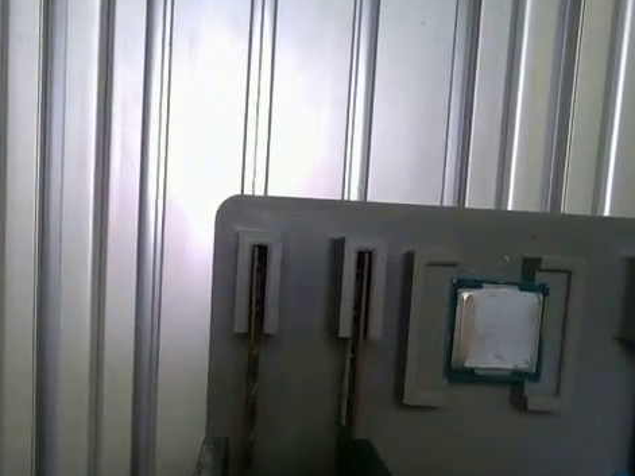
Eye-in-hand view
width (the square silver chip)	3.2 centimetres
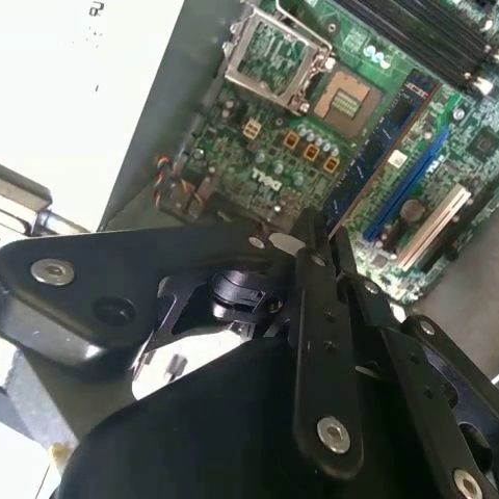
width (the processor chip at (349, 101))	4.0 centimetres
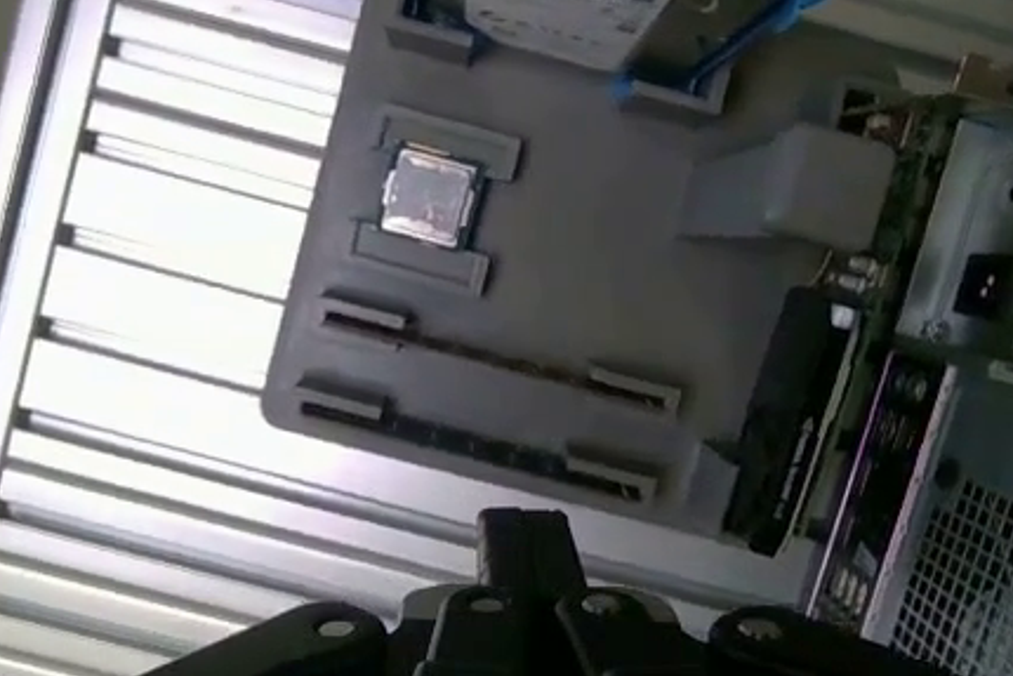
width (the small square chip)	3.5 centimetres
